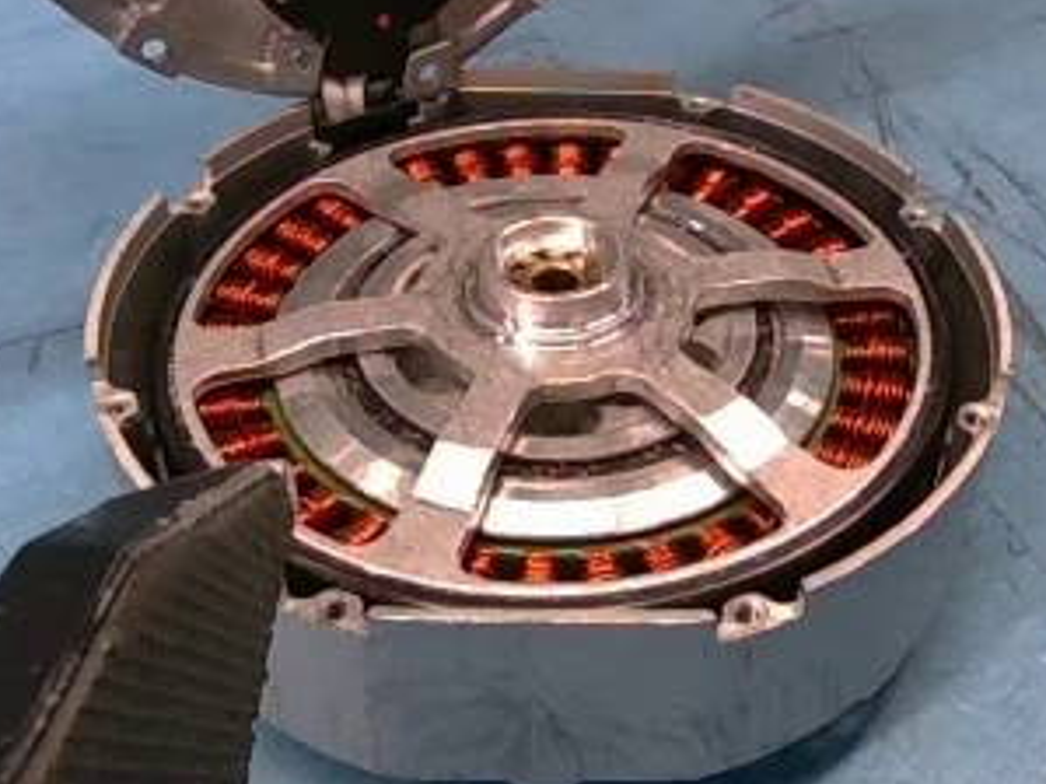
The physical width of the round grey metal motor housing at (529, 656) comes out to 8.4 cm.
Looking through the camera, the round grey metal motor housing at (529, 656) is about 11.4 cm away.
